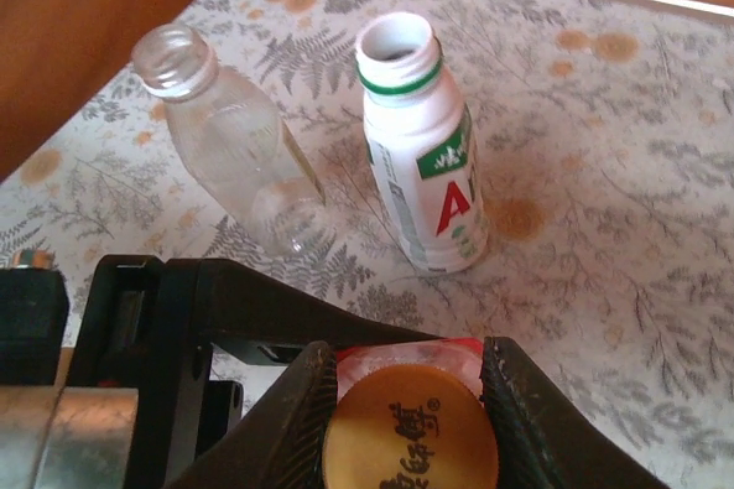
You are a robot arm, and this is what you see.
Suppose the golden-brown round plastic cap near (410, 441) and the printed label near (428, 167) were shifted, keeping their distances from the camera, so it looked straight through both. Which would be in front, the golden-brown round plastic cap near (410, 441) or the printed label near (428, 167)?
the golden-brown round plastic cap
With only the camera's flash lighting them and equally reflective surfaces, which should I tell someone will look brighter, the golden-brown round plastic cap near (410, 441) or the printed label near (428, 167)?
the golden-brown round plastic cap
